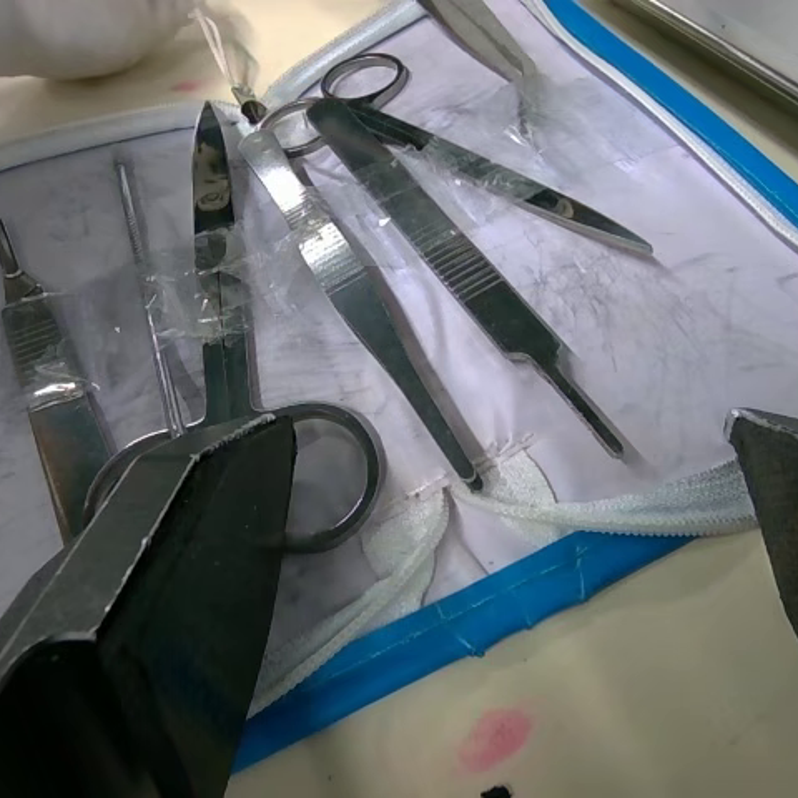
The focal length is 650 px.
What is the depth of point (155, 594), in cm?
6.0
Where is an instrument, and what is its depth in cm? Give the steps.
Location: (62, 411)
Edge pixels: (20, 384), (81, 366)
Span in pixels = √((81 − 20)² + (384 − 366)²) = 64 px
True span ≈ 1.1 cm
Distance from the camera = focal length × true span / span in pixels = 650 × 1.1 / 64 = 11.2 cm
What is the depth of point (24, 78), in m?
0.208
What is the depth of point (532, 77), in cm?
16.5
